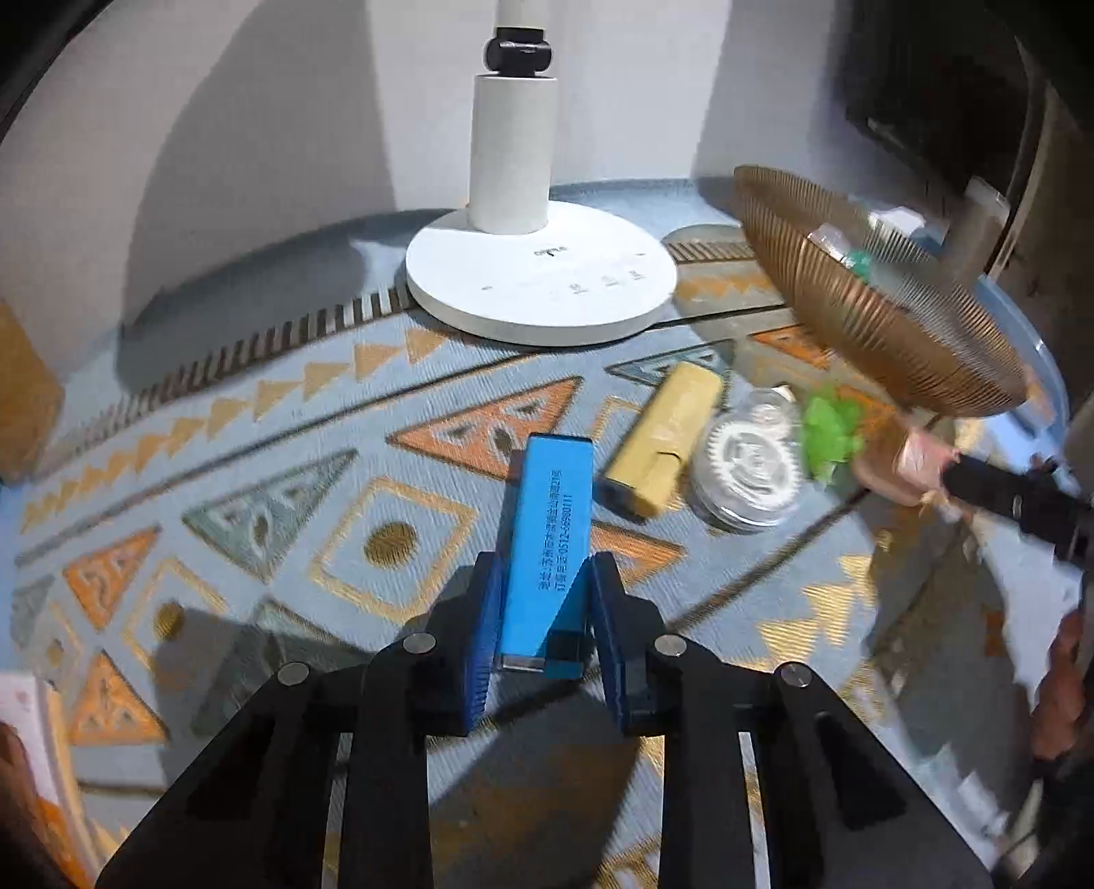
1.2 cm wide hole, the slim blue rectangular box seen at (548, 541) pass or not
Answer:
No.
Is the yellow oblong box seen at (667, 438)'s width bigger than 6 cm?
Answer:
No.
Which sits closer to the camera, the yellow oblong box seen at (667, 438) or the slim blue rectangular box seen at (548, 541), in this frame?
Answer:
slim blue rectangular box
